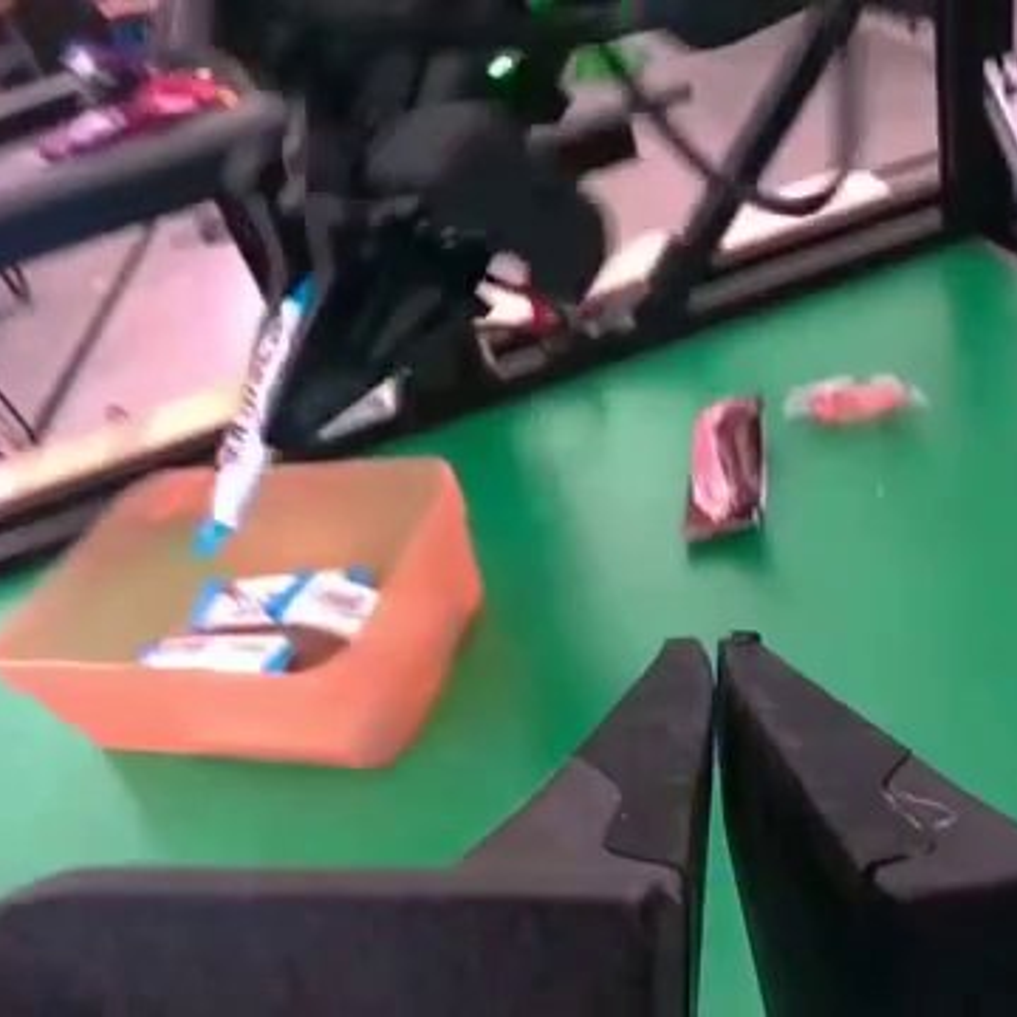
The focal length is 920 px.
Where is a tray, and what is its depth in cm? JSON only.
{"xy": [396, 637], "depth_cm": 35.2}
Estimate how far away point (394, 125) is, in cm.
25.3
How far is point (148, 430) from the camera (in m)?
0.642
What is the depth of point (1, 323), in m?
3.566
